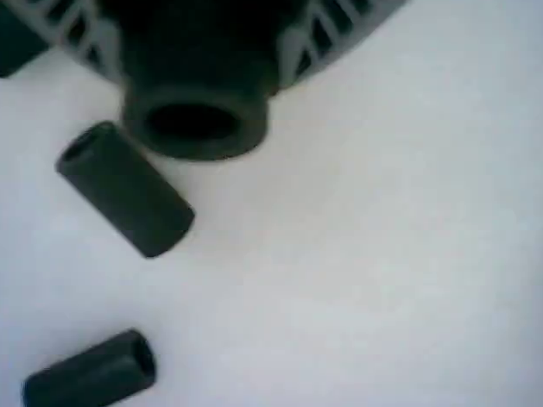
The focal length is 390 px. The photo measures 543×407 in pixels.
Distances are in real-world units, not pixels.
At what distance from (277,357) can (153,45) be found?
0.166m

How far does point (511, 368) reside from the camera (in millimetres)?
180

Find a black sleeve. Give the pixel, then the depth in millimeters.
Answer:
(193, 117), 81 millimeters

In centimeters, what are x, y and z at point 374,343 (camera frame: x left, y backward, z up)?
(-5.1, -19.4, -7.0)

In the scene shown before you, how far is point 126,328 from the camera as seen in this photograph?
21.2cm

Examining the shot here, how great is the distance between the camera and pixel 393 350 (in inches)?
7.51

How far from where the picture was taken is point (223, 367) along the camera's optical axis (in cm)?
19.5

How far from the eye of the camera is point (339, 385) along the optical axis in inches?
7.29

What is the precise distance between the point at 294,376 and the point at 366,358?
3.6cm

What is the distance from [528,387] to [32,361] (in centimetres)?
24.5

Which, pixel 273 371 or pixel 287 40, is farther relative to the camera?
pixel 273 371

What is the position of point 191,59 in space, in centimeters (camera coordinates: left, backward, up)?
(1.3, -6.5, 2.4)

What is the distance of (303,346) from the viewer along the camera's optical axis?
0.196 meters

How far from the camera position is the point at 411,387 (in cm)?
18.1

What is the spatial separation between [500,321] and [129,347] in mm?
181

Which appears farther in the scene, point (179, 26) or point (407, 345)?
point (407, 345)

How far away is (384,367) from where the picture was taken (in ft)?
0.614
